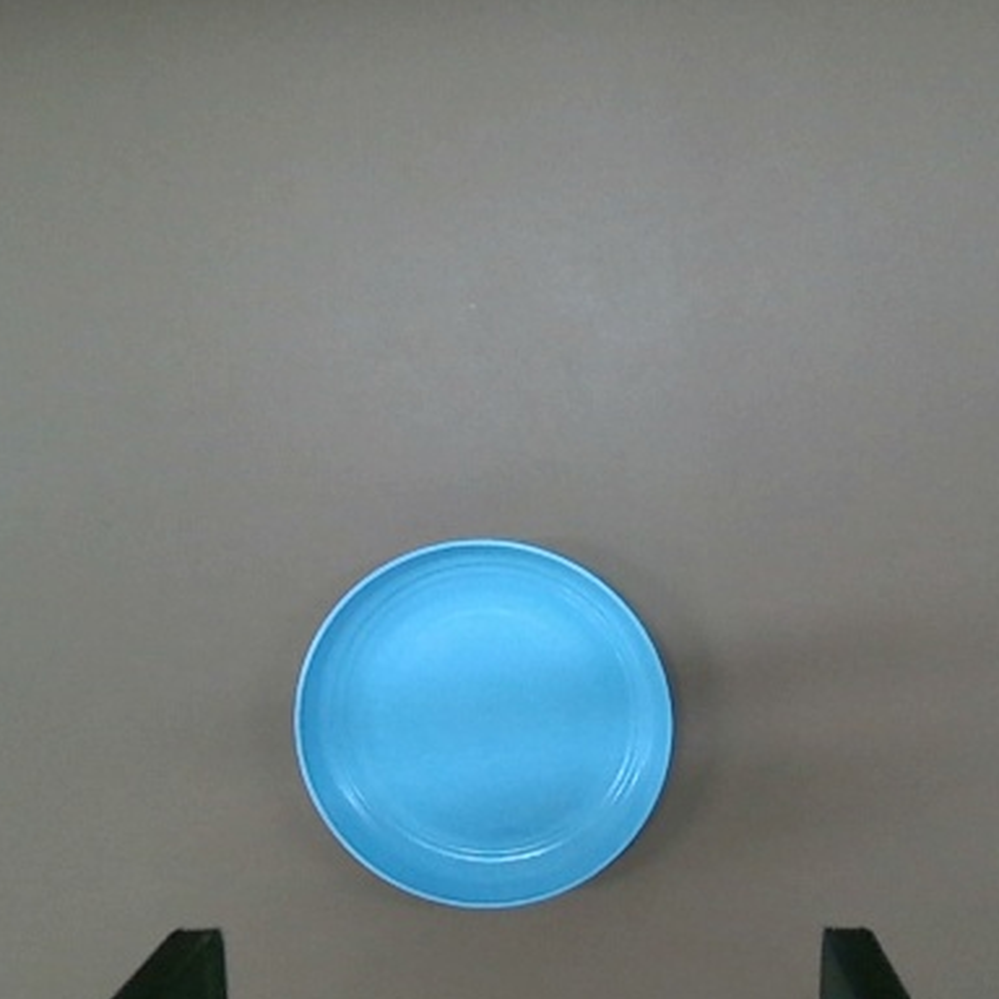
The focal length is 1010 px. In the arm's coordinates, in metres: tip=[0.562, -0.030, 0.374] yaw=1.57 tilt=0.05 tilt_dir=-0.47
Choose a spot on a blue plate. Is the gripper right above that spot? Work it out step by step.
Blue plate: at (482, 727)
Where the gripper would land: (587, 594)
Offset right in the image: about -0.058 m
Offset up in the image: about -0.073 m
Image right, in the arm's axes = (cos(yaw), sin(yaw)) = (cos(1.57), sin(1.57)) = (0.001, 1.000)
Image up, in the arm's axes = (-sin(yaw), cos(yaw)) = (-1.000, 0.001)
Move = offset right * image right + offset up * image up = -0.058 * (0.001, 1.000) + (-0.073) * (-1.000, 0.001) = (0.073, -0.058) m
Goal = tip + move = (0.562, -0.030) + (0.073, -0.058) = (0.635, -0.088) m
Distance to move = sqrt(0.073^2 + (-0.058)^2) = 0.093 m
Lined up (within 0.02 m)? 0.093 >= 0.02, so no
